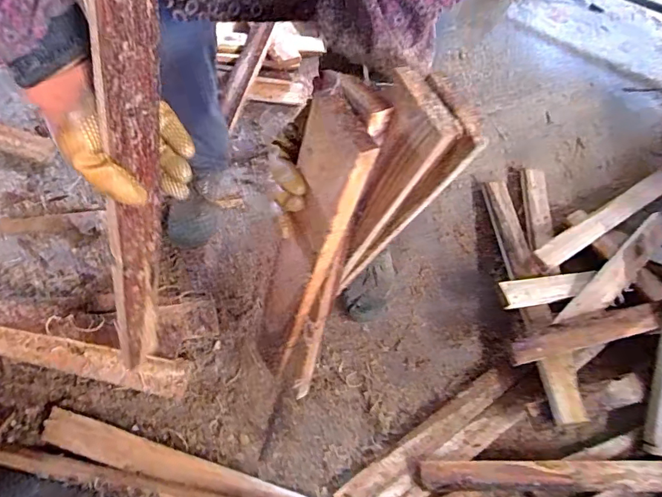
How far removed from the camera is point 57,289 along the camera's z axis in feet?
2.741

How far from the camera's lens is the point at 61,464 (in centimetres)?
71.6

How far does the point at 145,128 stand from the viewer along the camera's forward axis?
37.7 centimetres

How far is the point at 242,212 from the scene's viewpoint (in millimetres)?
927

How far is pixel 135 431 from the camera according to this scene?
0.753 metres

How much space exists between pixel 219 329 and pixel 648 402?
2.593ft

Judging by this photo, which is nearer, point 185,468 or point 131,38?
point 131,38

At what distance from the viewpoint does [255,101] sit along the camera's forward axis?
1.029 meters

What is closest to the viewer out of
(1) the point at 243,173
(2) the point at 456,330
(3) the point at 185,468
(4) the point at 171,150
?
(4) the point at 171,150

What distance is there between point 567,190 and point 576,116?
0.733 feet

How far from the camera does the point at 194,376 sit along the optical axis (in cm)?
80.5

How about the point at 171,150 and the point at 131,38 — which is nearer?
the point at 131,38

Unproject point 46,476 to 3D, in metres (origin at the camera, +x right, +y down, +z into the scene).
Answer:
(-0.443, 0.353, 0.685)

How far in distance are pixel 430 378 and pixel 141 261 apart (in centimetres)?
56.9

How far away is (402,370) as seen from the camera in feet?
2.753

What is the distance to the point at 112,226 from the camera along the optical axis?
42.8 centimetres

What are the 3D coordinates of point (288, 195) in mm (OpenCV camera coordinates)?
(-37, -46, 393)

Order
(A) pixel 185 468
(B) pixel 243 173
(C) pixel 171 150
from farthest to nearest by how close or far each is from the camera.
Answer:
(B) pixel 243 173, (A) pixel 185 468, (C) pixel 171 150

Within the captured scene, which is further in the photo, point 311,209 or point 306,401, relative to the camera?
point 306,401

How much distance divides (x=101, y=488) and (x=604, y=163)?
117.9 cm

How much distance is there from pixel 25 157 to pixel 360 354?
81.7 cm

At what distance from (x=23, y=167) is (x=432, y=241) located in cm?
87.8

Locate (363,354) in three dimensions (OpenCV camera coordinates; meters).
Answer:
(0.058, 0.196, 0.841)
